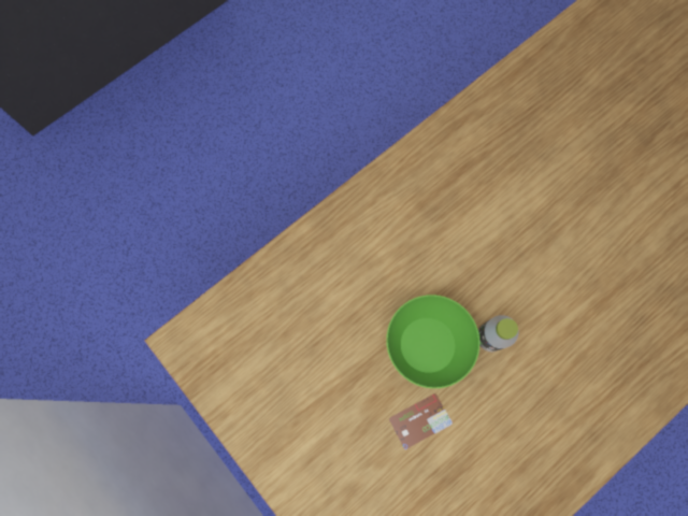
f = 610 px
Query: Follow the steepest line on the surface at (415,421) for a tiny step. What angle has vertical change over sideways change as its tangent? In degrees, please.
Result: 0
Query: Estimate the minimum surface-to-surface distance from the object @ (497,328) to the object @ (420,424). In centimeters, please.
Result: 11
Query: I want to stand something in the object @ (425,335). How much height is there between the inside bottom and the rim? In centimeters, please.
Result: 6
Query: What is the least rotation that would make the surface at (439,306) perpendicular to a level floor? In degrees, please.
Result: 25
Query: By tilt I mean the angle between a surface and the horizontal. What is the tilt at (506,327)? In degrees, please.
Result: 1
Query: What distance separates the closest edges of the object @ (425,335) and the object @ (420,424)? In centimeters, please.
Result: 3
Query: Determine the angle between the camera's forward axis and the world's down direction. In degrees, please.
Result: 14
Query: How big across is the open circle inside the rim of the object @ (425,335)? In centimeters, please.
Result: 14
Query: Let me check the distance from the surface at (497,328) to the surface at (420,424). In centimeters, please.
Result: 20
